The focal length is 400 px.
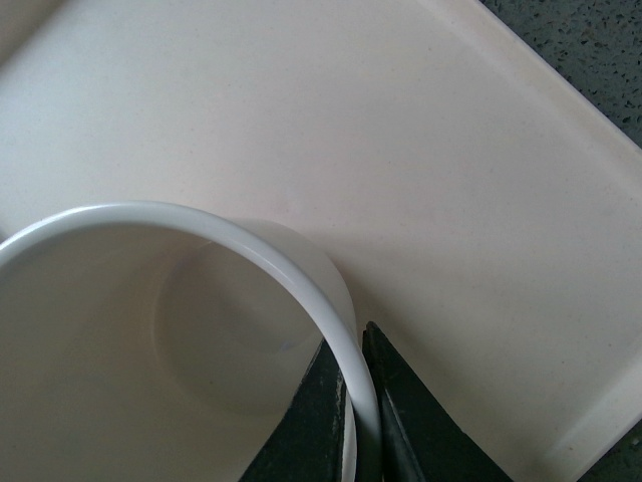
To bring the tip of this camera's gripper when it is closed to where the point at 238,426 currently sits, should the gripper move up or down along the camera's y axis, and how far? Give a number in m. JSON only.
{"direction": "down", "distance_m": 0.048}

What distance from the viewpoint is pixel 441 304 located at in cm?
16.4

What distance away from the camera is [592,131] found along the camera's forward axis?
0.160 m

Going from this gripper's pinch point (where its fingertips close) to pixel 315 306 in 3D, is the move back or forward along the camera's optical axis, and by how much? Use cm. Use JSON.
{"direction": "back", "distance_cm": 2.9}

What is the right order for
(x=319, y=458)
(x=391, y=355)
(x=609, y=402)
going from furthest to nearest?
1. (x=609, y=402)
2. (x=391, y=355)
3. (x=319, y=458)

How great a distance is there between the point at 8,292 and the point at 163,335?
3.31 inches

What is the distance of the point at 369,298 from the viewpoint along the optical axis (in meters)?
0.166

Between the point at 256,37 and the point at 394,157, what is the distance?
81 mm

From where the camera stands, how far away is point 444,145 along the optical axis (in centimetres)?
16.8

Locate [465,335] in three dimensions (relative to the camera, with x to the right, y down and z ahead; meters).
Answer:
(0.059, 0.037, 0.163)

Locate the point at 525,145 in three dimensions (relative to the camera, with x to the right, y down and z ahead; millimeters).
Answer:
(85, -42, 166)

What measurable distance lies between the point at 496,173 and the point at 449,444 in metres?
0.131

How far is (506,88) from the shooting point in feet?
0.550

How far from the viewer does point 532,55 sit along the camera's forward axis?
160 millimetres

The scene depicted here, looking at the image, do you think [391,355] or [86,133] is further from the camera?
[86,133]

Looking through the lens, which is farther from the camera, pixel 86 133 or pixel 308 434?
pixel 86 133

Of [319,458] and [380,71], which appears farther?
[380,71]

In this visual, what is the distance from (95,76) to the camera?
17.7cm

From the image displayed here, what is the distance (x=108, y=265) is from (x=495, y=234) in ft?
0.467

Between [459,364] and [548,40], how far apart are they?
14.2cm

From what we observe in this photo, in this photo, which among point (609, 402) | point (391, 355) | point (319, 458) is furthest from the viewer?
point (609, 402)

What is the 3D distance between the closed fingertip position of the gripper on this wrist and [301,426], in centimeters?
3.8

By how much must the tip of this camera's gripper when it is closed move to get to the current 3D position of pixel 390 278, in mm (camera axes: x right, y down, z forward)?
(21, -9, 66)

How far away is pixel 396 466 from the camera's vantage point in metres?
0.064

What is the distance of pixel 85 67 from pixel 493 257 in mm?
196

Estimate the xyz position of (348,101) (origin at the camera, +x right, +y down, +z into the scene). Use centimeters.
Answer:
(1.2, -6.2, 17.1)

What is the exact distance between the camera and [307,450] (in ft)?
0.199
